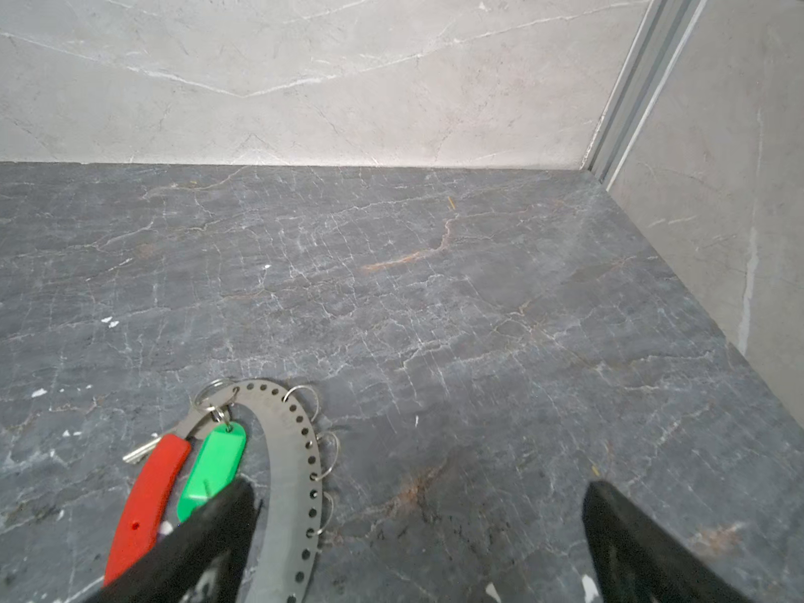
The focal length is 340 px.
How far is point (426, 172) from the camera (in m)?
0.405
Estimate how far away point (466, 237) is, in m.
0.333
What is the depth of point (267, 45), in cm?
33.8
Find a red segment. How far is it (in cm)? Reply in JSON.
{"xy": [135, 536], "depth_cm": 16.0}
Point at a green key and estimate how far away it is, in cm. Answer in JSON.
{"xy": [219, 457], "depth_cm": 18.7}
